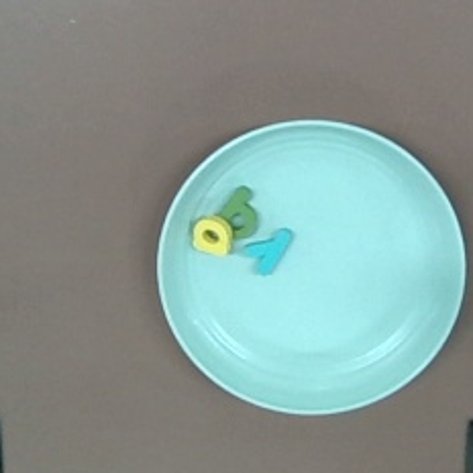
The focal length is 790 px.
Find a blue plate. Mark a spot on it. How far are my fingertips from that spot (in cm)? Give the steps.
Where the fingertips would meet: at (240, 437), depth ≈ 16.4 cm
Blue plate: at (321, 335), depth ≈ 53.8 cm
Ahead = object depth − fingertip depth = 53.8 − 16.4 = 37.4 cm
Right of the fingertips ≈ 3.0 cm
Down from the fingertips ≈ 6.7 cm
Total distance = √(ahead² + right² + down²) = √(37.4² + 3.0² + 6.7²) = 38.1 cm
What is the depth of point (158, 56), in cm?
51.0
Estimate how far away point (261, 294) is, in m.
0.534
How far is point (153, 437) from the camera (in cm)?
55.8
